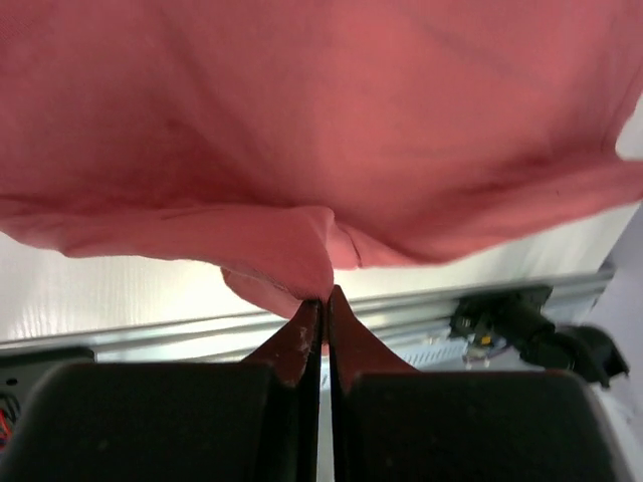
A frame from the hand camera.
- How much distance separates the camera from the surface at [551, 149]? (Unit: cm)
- 40.7 centimetres.
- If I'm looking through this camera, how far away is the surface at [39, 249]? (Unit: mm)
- I'd say 246 millimetres.
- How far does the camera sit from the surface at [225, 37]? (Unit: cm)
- The surface at [225, 37] sits about 23.1 centimetres away.
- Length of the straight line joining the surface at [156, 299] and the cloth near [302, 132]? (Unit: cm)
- approx 17.0 centimetres
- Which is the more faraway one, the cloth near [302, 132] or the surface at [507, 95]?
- The surface at [507, 95] is farther.
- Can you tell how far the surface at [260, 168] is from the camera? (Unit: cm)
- Approximately 28.3 centimetres.
